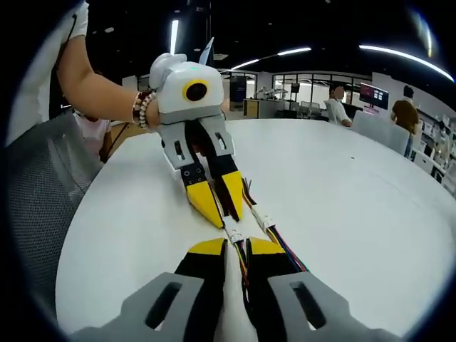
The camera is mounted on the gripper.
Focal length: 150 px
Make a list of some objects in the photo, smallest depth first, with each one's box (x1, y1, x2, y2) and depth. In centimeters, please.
- beaded bracelet: [132, 90, 152, 129], 17.7 cm
- beaded bracelet: [140, 93, 154, 131], 19.0 cm
- computer monitor: [342, 103, 363, 120], 324.8 cm
- computer monitor: [291, 83, 300, 93], 388.3 cm
- gray mesh chair: [309, 103, 321, 115], 425.2 cm
- gray mesh chair: [298, 101, 311, 118], 446.6 cm

